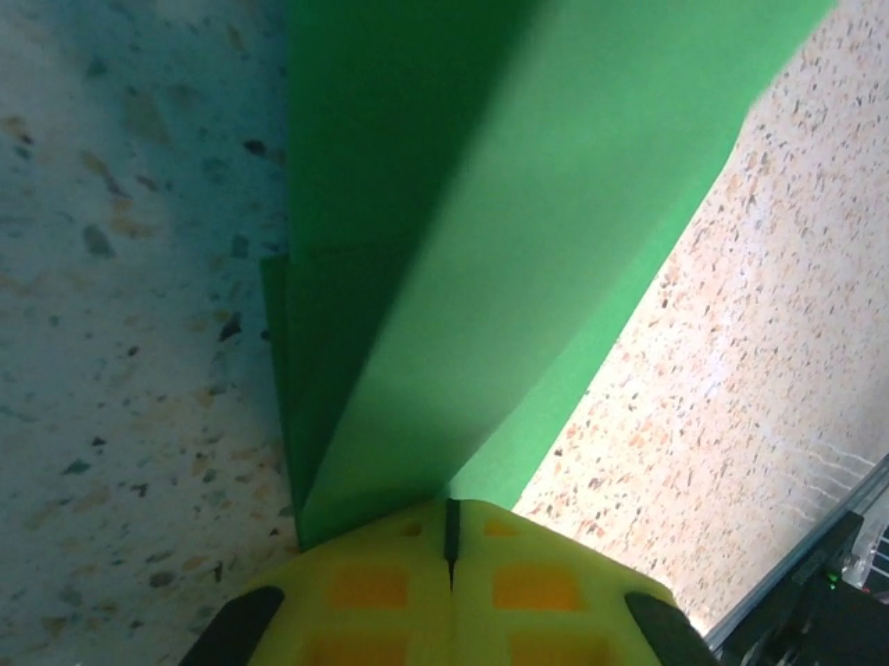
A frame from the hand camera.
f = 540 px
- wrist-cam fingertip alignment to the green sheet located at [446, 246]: left 0.1 centimetres, up 5.0 centimetres
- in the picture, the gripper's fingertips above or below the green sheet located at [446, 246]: below
